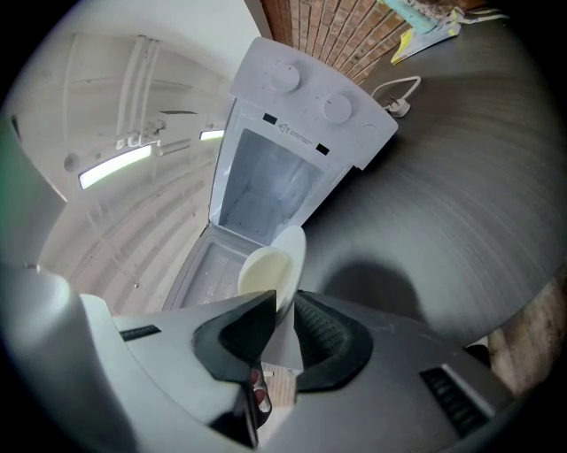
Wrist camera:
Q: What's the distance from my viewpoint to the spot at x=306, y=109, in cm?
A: About 14.8 cm
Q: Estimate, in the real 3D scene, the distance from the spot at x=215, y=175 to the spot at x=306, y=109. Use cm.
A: About 22.6 cm
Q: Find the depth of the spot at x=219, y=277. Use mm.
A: About 325 mm
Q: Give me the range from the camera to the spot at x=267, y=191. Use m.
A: About 0.587 m
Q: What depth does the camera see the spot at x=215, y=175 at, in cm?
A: About 26.8 cm
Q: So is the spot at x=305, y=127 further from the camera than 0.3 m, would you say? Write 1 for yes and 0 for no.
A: 0
